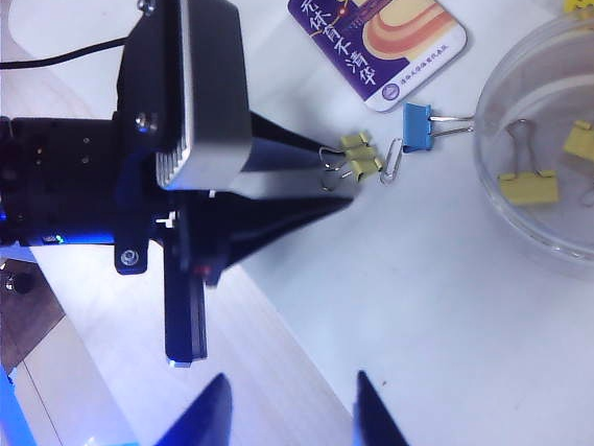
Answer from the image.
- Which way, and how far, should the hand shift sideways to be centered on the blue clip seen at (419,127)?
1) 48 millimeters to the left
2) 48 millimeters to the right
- 2)
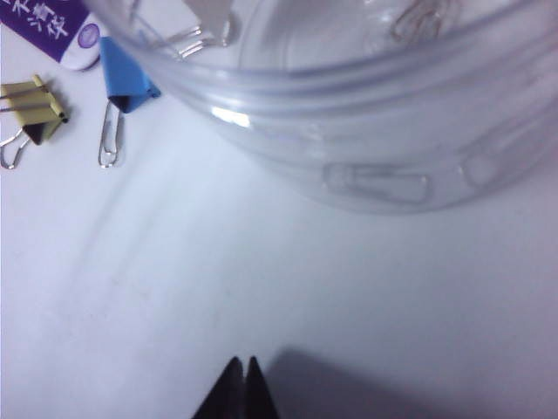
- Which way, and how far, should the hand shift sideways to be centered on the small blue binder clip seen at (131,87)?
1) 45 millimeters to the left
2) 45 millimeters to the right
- 1)
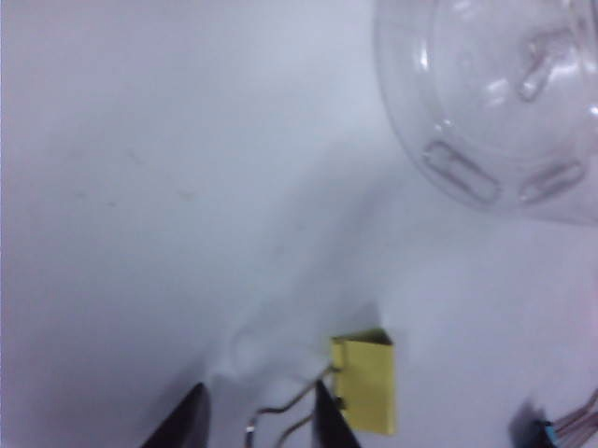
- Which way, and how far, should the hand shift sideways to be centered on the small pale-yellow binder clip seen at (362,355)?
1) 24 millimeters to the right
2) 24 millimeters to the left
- 1)
